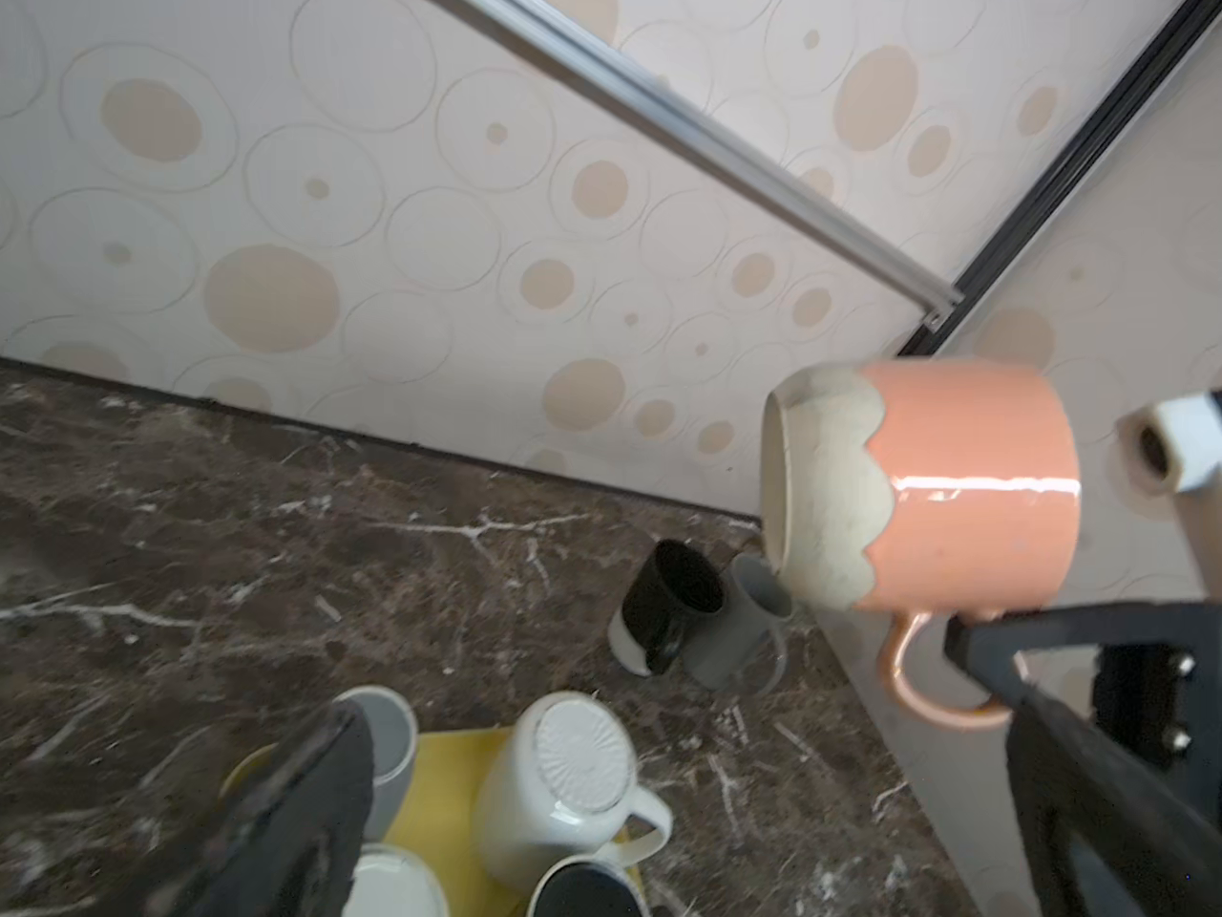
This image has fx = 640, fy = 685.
- If detections are sorted by top-left-origin y in descending order, which comes first, the handle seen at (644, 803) or the grey mug seen at (721, 649)?
= the handle
- Assuming identical actual sizes, which would cover more pixels: the white glazed mug seen at (561, 792) or the grey mug seen at (721, 649)?
= the white glazed mug
